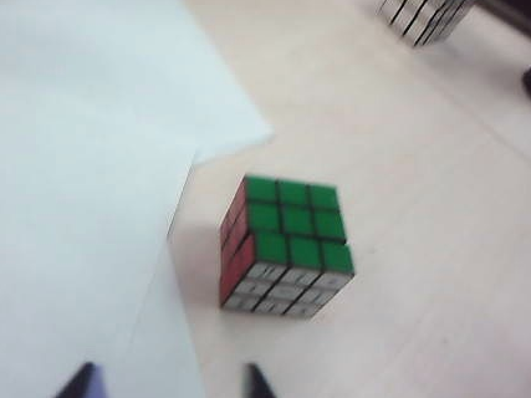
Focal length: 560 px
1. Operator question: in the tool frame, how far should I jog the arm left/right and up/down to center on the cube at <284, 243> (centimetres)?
Right: 4 centimetres, down: 11 centimetres
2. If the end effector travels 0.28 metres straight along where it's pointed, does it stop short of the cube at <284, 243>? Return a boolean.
False
